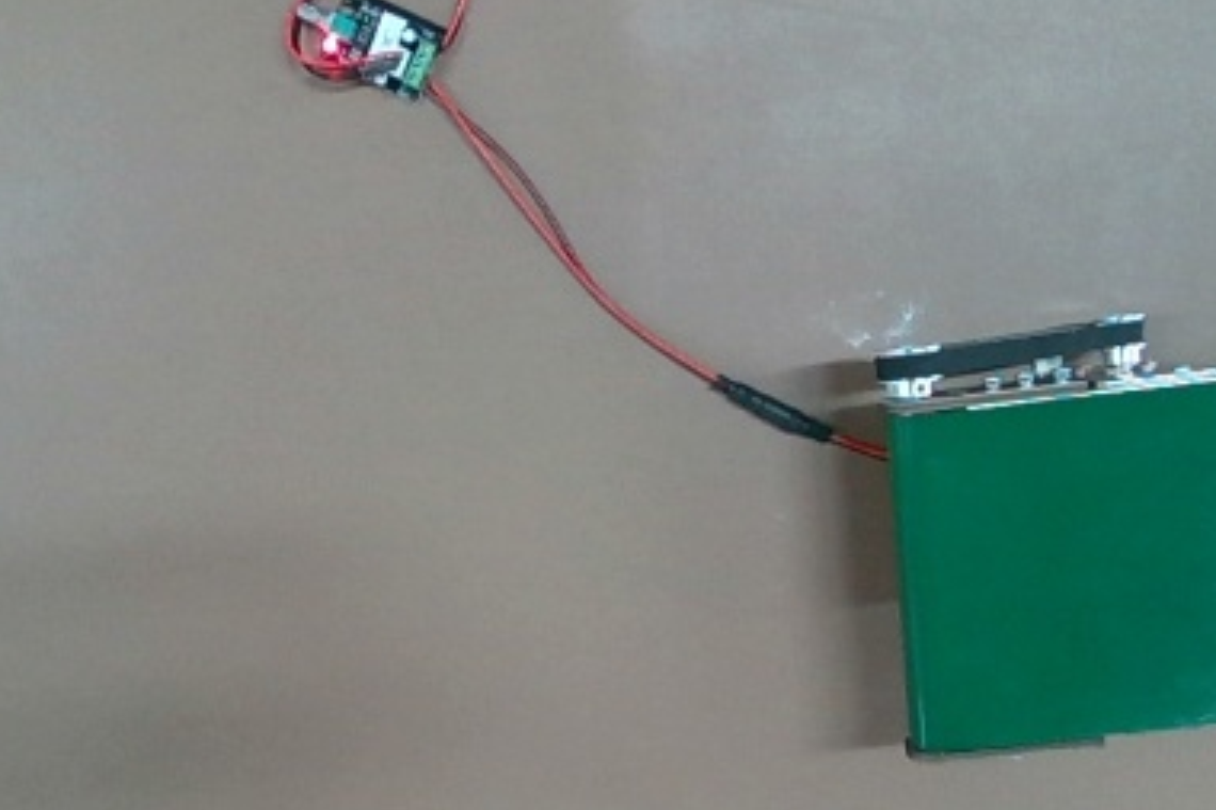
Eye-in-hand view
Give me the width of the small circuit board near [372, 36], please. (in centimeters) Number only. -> 3.5
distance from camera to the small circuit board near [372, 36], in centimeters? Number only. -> 55.3
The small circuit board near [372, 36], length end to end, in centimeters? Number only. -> 5.1
